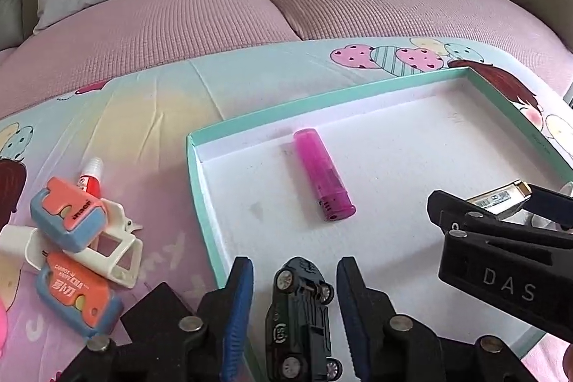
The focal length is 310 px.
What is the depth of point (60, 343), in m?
0.15
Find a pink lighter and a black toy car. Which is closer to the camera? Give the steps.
Pink lighter: at (324, 181), depth ~ 21.0 cm
Black toy car: at (302, 337), depth ~ 12.4 cm
Comparison: 12.4 < 21.0
Closer: black toy car
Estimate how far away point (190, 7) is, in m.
0.47
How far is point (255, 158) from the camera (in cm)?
23.5
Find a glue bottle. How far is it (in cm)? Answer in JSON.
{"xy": [92, 176], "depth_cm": 21.5}
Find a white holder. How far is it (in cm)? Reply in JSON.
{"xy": [113, 259], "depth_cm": 16.0}
